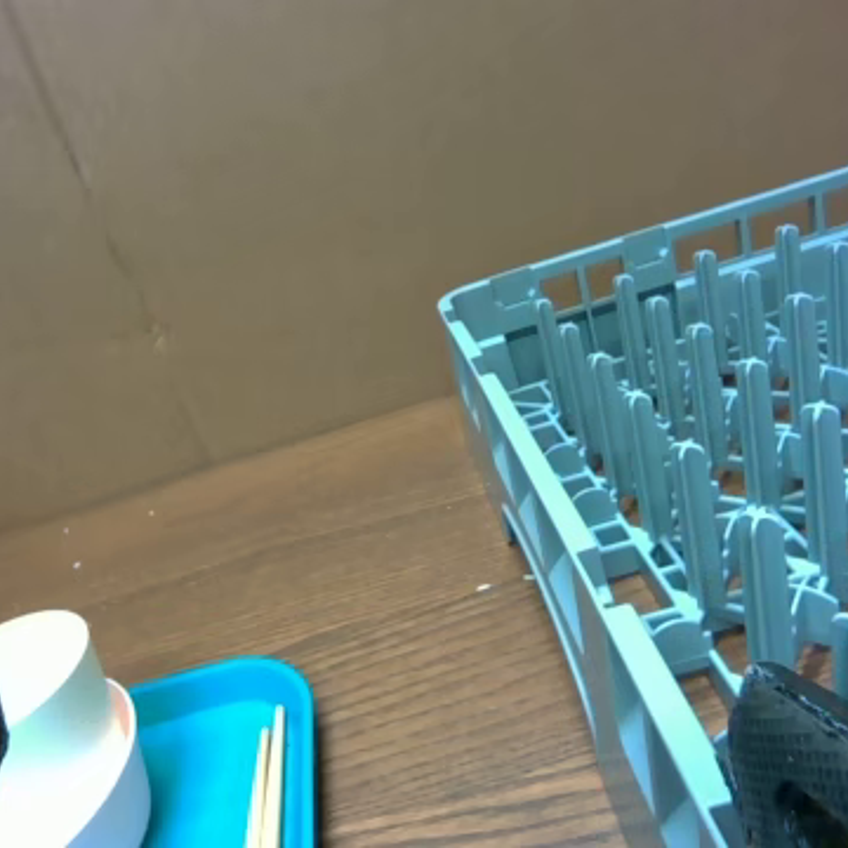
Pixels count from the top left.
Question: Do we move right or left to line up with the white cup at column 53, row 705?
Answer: It's left for the white cup at column 53, row 705.

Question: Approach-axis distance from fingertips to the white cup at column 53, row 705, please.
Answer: About 143 millimetres.

